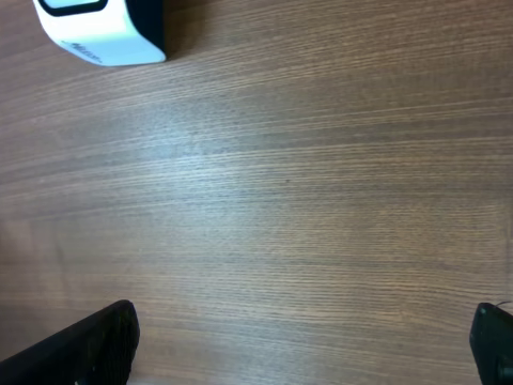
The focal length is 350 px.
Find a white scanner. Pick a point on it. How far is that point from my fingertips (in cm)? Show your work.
Where the fingertips would meet: at (303, 319), depth ≈ 9.5 cm
White scanner: at (107, 30), depth ≈ 27.4 cm
Forward = object depth − fingertip depth = 27.4 − 9.5 = 17.9 cm
Right of the fingertips ≈ -15.7 cm
Down from the fingertips ≈ -16.3 cm
Straight-line distance = √(forward² + right² + down²) = √(17.9² + (-15.7)² + (-16.3)²) = 28.9 cm
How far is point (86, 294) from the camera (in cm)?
37.8
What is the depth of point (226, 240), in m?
0.321
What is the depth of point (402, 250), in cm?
27.4
